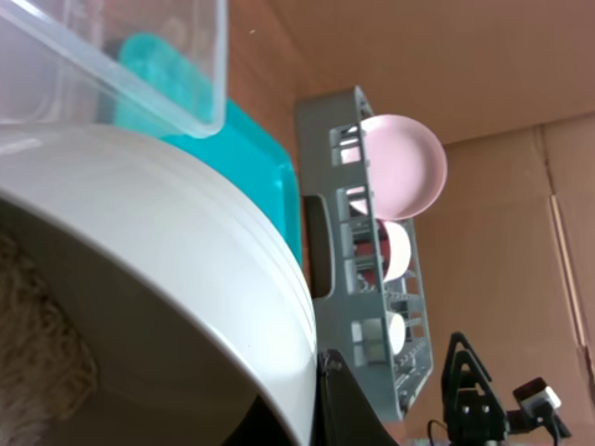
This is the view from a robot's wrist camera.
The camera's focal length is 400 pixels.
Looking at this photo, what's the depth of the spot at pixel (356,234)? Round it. Roughly 23 in.
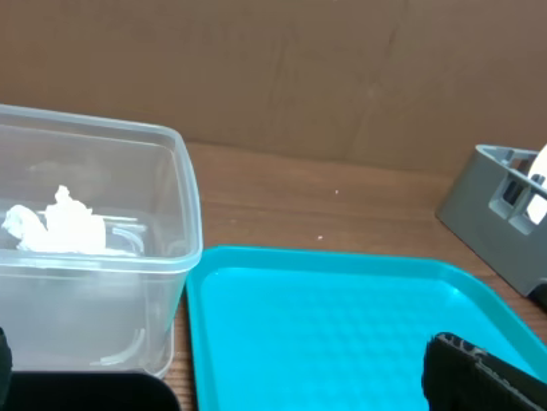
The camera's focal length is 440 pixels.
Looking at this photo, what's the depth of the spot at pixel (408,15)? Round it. Roughly 23 in.
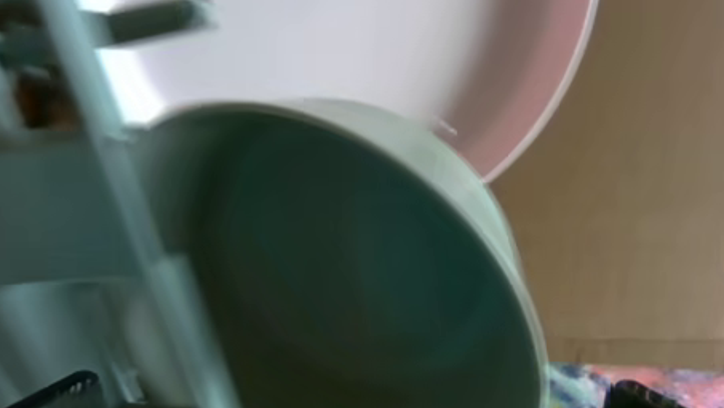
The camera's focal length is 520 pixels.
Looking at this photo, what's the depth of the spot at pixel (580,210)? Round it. Roughly 27 in.
